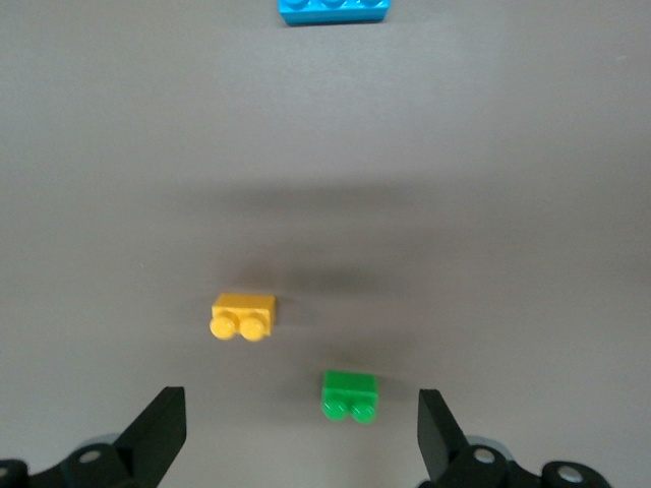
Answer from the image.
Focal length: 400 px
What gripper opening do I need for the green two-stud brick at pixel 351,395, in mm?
65 mm, roughly.
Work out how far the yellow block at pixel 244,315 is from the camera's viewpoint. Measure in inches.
The depth is 16.8 in.
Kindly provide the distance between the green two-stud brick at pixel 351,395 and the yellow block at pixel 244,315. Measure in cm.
It's about 15.5 cm.
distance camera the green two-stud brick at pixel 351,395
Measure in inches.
Close to 17.8 in.
